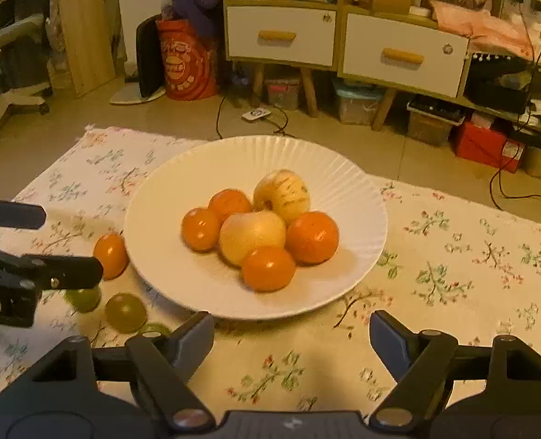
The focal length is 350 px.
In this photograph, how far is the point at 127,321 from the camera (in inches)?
8.81

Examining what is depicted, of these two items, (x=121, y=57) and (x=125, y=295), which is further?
(x=121, y=57)

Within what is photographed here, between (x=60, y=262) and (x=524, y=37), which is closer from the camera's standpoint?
(x=60, y=262)

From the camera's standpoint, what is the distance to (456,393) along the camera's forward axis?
0.593 ft

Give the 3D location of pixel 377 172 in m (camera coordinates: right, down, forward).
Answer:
(0.295, -0.131, 0.919)

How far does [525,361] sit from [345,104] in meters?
1.113

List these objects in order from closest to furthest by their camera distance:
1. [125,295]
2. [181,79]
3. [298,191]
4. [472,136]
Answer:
[125,295], [298,191], [472,136], [181,79]

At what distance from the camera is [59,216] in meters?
0.316

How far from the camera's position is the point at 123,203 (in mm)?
329

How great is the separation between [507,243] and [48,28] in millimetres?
1860

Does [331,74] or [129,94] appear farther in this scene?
[129,94]

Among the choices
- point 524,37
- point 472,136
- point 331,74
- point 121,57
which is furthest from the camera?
point 121,57

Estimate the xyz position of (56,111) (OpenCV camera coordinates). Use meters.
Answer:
(-1.062, -0.543, 1.410)

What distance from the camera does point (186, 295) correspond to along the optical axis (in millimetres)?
213

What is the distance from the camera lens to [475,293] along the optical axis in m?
0.241

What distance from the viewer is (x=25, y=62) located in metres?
1.418

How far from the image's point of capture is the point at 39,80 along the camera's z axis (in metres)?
1.509

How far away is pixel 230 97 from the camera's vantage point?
4.215ft

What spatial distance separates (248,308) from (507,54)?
0.987 metres

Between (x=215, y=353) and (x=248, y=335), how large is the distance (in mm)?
26

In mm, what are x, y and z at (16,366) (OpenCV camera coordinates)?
(-205, 112, 200)

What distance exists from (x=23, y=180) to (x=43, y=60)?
943 mm

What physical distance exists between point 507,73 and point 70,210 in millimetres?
1048
